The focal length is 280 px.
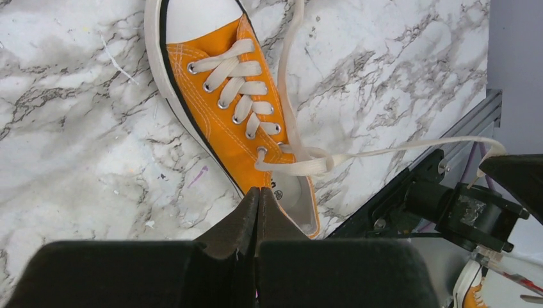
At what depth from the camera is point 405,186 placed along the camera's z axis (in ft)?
1.51

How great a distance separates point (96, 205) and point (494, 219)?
1.512 ft

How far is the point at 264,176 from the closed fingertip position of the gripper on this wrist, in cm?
10.1

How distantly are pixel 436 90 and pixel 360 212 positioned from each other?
0.777 ft

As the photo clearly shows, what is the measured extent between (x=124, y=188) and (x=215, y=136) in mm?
91

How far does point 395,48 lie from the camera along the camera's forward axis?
371 mm

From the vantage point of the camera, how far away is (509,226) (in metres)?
0.35

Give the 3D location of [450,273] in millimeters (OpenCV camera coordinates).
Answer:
(451, 295, 701)

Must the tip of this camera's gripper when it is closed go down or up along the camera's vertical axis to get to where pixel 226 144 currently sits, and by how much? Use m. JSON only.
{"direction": "up", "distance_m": 0.030}

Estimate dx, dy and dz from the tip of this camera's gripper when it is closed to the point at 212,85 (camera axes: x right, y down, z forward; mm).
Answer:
(-39, -73, 59)

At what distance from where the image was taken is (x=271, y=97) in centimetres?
23.2

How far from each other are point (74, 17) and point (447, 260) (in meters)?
0.82

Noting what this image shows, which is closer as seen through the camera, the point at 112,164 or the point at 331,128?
the point at 112,164

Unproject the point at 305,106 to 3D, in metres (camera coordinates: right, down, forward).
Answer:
(0.036, -0.057, 0.316)

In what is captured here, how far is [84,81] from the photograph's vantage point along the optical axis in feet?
0.66

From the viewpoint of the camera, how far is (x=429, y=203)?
430 mm

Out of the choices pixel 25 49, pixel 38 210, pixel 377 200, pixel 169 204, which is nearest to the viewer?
pixel 25 49

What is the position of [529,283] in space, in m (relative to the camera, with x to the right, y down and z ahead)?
(0.597, 0.294, 0.645)

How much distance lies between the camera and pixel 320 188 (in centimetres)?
36.6

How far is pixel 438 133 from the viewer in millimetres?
492

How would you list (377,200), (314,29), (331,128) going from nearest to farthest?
(314,29)
(331,128)
(377,200)

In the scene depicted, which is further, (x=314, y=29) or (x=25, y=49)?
(x=314, y=29)

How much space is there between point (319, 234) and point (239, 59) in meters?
0.27

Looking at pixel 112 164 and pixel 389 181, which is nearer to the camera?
pixel 112 164

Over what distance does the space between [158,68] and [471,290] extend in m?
0.87

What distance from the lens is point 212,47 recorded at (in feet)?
0.66

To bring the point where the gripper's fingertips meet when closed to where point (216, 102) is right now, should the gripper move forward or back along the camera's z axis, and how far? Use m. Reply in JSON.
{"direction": "forward", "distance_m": 0.068}
